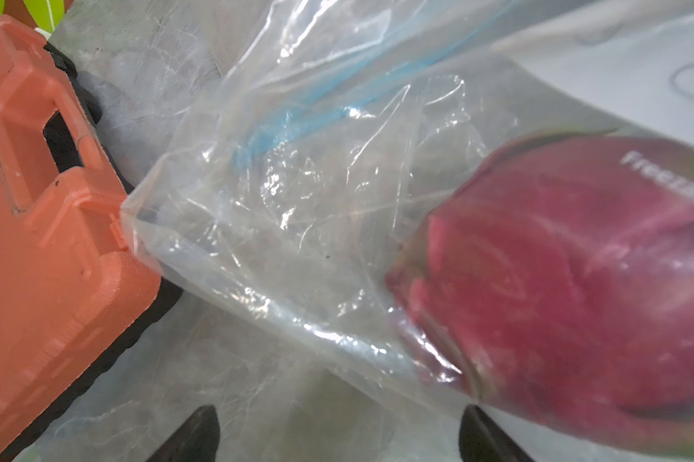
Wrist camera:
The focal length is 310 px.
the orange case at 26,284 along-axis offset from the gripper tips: 9.1 centimeters
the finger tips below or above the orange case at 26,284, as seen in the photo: below
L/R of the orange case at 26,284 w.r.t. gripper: left
